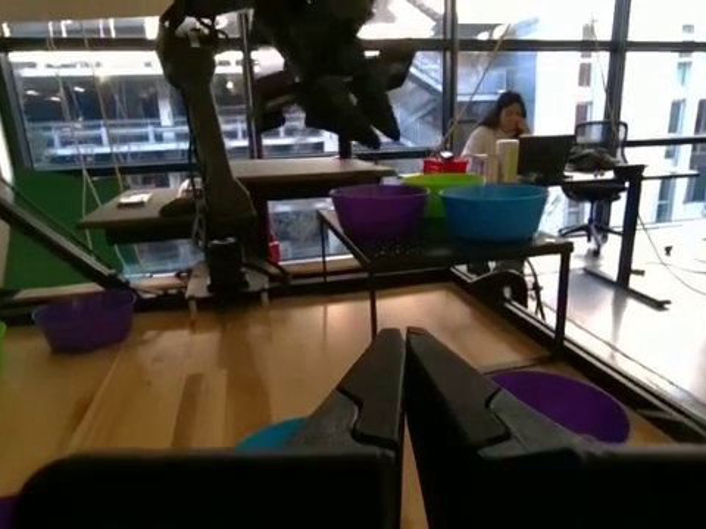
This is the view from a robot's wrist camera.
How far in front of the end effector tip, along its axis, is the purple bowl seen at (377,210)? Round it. 16 inches
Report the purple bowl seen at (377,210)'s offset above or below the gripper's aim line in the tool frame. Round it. 3 inches down
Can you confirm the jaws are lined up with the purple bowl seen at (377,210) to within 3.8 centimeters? no
